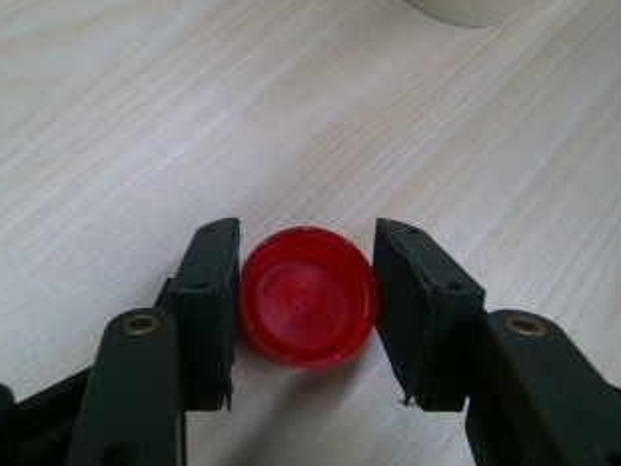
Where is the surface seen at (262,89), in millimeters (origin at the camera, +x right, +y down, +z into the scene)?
(-16, -48, 142)

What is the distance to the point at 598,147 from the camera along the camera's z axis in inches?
6.28

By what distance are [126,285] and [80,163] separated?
0.041 m

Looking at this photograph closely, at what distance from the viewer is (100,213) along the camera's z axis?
0.116 meters

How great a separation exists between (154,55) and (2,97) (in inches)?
1.92

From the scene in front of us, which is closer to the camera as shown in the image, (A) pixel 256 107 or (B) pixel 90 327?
(B) pixel 90 327

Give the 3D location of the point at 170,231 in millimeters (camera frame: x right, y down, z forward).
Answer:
(-39, -1, 118)

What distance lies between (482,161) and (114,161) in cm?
11.6

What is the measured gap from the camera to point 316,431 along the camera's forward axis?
109mm

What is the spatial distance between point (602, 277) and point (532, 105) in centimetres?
6.4

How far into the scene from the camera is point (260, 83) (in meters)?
0.143

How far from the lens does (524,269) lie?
0.136 m

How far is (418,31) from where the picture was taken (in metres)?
0.165

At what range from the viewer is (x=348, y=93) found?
14.7cm

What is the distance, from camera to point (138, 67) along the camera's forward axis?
0.449 ft

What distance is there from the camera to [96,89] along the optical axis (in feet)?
0.430

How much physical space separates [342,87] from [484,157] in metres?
0.052

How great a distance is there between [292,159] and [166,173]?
3.8 cm

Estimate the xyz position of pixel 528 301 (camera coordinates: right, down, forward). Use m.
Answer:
(0.063, 0.020, 0.133)

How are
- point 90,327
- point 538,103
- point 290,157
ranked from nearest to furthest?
point 90,327 → point 290,157 → point 538,103

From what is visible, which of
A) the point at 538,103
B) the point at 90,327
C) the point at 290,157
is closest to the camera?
the point at 90,327

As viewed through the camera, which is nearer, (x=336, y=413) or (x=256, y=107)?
(x=336, y=413)

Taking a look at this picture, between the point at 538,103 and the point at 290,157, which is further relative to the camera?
the point at 538,103
